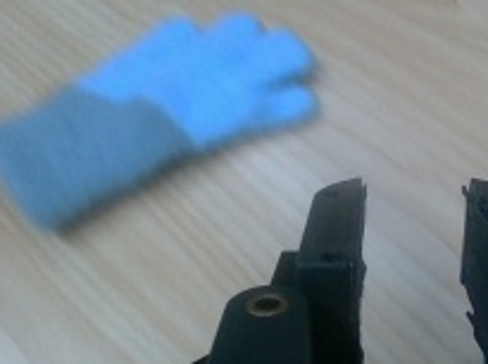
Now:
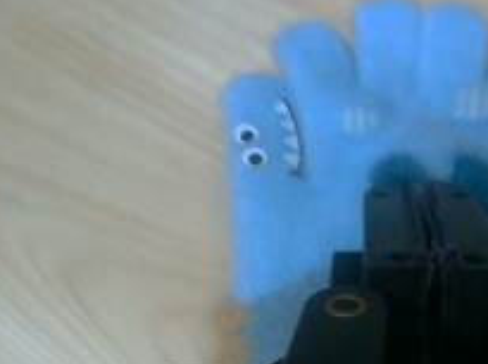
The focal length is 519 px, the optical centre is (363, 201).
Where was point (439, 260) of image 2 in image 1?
on the gripper
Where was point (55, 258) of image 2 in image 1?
out of view
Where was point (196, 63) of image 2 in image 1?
hidden
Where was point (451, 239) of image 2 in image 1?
on the gripper
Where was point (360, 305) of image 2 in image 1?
on the gripper
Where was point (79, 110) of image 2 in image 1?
hidden
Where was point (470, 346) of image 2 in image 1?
on the gripper
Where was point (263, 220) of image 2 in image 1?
out of view
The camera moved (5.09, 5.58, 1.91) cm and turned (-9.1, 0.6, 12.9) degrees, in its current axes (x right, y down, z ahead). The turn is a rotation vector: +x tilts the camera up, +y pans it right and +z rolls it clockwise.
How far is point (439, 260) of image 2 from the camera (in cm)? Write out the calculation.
In image 1: it moves with the camera, so can't triangulate
Depth ~ 8.4 cm
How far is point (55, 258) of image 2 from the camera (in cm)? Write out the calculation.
In image 1: out of view, so can't triangulate
Depth ~ 13.9 cm
